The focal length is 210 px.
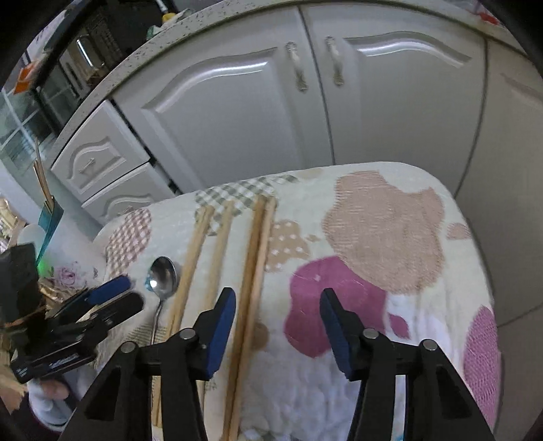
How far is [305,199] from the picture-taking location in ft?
0.649

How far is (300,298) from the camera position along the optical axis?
0.488 feet

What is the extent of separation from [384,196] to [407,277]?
0.081m

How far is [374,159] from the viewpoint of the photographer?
18.00 inches

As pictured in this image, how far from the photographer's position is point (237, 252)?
0.616ft

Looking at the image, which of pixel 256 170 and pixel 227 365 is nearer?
pixel 227 365

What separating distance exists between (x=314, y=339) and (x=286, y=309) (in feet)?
0.100

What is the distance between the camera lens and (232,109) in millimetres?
368

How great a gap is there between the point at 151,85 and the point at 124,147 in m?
0.189

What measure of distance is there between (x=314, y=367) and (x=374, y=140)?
0.481 m

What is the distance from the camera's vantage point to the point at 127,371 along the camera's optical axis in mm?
51

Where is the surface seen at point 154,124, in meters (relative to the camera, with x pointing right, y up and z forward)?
(-0.280, 0.273, 0.379)

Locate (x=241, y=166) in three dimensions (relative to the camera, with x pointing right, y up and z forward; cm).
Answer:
(-8.1, 18.8, 50.2)

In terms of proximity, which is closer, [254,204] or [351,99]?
[254,204]

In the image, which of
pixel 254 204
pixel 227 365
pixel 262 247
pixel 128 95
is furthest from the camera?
pixel 128 95

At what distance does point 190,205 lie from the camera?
248 mm

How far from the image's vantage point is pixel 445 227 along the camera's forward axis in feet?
0.448

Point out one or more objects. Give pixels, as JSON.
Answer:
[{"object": "speckled countertop", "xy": [142, 57]}]
